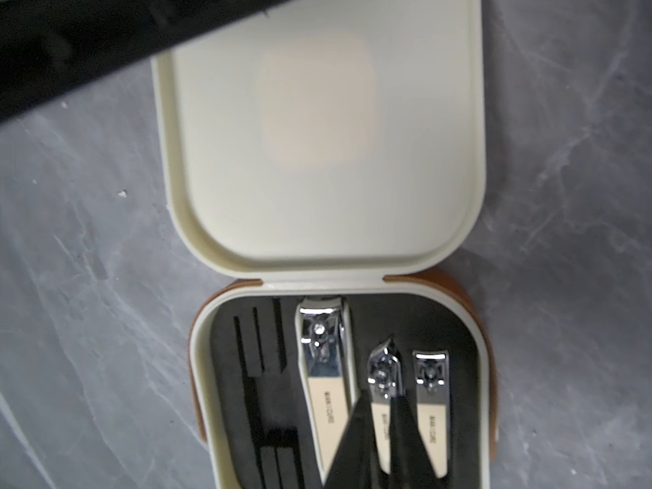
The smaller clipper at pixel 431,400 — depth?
11.3 cm
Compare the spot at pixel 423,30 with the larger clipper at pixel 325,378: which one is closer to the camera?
the spot at pixel 423,30
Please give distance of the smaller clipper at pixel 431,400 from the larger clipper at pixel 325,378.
3.8 cm
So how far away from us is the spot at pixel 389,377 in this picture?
11.5 cm
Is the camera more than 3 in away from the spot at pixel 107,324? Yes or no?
yes
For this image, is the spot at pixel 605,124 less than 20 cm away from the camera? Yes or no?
yes
